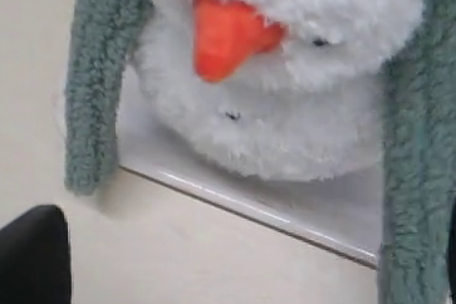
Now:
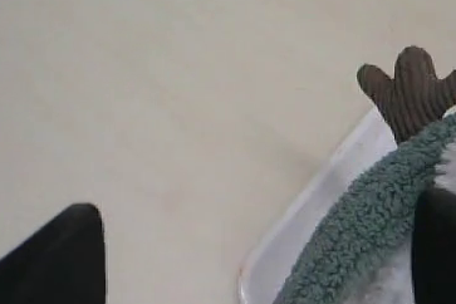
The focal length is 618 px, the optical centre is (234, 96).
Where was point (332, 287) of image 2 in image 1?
[96, 83]
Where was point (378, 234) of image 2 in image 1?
[115, 16]
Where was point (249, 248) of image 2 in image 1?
[65, 77]
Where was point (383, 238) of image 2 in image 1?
[121, 18]
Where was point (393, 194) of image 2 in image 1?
out of view
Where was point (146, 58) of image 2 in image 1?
out of view
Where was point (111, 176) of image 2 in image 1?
out of view
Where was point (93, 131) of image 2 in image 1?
out of view
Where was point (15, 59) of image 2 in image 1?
out of view
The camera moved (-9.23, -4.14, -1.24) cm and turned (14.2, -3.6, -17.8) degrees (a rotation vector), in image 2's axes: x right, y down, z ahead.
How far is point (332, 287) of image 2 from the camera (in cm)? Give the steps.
Same point in image 1: (96, 83)
Lens distortion: small
Without the rotation = (96, 83) rotated by (-14.2, 3.6, 17.8) degrees = (121, 199)
Disparity in x = 121 - 332 = -211 px
Pixels from centre = 121 - 234 = -113 px
Depth = (focal length * move right - pixels from centre * move ahead) / disparity = (618 * (-9.23) - (-113) * (-1.24)) / (-211) = (-5704.14 - 140.12) / (-211) = -5844.26 / (-211) = 27.7 cm
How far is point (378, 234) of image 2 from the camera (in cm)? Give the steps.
Same point in image 1: (115, 16)
Lens distortion: small
Without the rotation = (115, 16) rotated by (-14.2, 3.6, 17.8) degrees = (161, 141)
Disparity in x = 161 - 378 = -217 px
Pixels from centre = 161 - 234 = -73 px
Depth = (focal length * move right - pixels from centre * move ahead) / disparity = (618 * (-9.23) - (-73) * (-1.24)) / (-217) = (-5704.14 - 90.52) / (-217) = -5794.66 / (-217) = 26.7 cm
